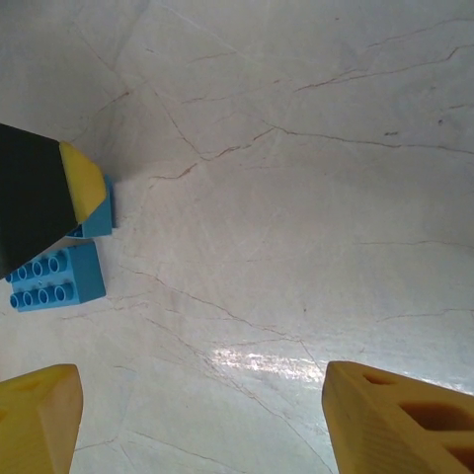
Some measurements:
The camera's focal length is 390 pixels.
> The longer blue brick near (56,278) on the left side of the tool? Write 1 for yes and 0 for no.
1
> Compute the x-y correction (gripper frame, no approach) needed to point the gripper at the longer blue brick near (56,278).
left: 3.1 inches / down: 1.7 inches
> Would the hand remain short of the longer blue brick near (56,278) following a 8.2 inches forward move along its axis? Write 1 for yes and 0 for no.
0
